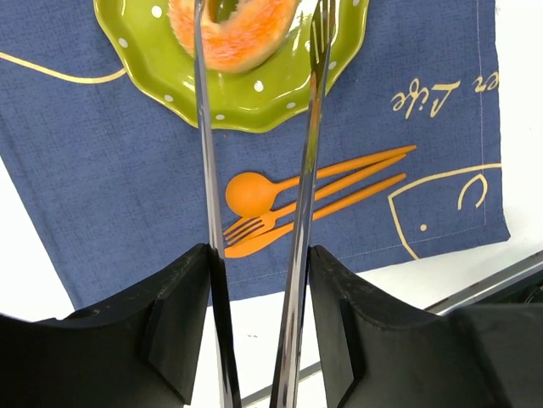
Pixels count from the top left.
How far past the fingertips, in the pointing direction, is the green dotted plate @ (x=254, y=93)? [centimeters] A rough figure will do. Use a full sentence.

Moving straight along its axis, the tool tip reaches the level of the green dotted plate @ (x=254, y=93) after 16 cm.

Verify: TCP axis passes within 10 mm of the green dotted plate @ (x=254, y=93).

no

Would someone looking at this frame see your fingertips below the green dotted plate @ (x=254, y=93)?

Yes.

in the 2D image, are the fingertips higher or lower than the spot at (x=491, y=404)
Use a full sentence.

The fingertips are higher in the 2D image.

